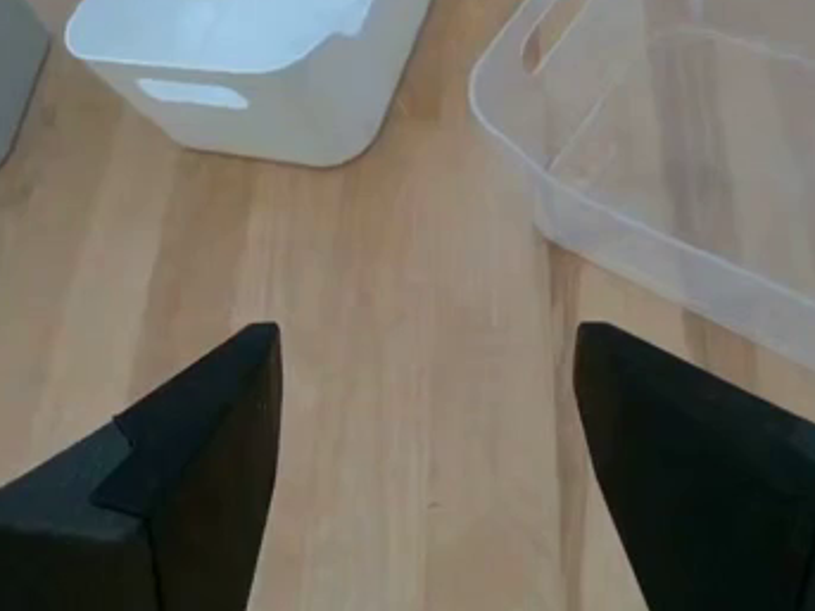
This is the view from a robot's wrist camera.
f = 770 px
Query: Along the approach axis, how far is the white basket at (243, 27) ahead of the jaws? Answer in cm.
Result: 35.5 cm from the fingertips.
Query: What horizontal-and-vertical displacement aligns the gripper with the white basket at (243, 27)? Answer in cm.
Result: Correction is 7.7 cm left and 1.4 cm up.
